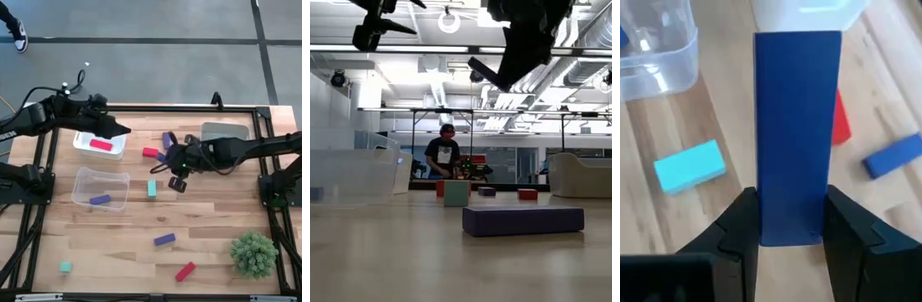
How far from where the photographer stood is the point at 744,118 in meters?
0.301

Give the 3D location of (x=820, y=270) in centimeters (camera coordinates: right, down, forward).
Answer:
(5.0, 11.9, 27.1)

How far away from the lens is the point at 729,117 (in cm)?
29.9

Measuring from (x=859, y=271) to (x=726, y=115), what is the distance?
25.6 cm

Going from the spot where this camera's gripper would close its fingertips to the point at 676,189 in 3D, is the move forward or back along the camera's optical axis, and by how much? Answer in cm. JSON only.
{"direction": "forward", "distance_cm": 14.1}

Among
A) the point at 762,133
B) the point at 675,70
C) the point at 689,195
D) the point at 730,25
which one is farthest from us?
the point at 730,25

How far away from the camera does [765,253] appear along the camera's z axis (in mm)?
267

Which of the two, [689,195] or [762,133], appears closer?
[762,133]

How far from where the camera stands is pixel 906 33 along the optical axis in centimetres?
36.7

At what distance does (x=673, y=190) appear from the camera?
25.1cm

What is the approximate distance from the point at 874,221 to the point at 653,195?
240 millimetres

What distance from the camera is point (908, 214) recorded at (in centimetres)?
30.0

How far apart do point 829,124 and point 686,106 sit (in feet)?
0.777

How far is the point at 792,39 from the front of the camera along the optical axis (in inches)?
3.13

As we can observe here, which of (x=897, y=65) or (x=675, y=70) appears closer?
(x=675, y=70)

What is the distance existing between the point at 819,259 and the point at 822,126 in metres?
0.221

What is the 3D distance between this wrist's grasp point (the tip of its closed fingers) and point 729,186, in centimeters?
17.7

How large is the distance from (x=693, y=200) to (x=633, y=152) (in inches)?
3.16

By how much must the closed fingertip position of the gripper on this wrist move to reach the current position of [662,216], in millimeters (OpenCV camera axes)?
(-112, 45, 151)

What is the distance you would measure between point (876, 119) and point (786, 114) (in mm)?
267

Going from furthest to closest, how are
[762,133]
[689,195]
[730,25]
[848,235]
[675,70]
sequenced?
[730,25] > [689,195] > [675,70] > [762,133] > [848,235]

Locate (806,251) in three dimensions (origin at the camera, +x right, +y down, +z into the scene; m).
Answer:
(0.036, 0.101, 0.274)

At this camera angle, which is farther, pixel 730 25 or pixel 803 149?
pixel 730 25

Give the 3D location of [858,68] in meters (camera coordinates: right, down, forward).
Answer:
(0.109, -0.102, 0.341)

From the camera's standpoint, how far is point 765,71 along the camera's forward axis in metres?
0.082

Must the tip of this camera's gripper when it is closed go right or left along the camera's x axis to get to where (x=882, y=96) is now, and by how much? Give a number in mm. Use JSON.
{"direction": "right", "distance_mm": 129}

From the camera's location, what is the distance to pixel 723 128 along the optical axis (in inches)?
11.58
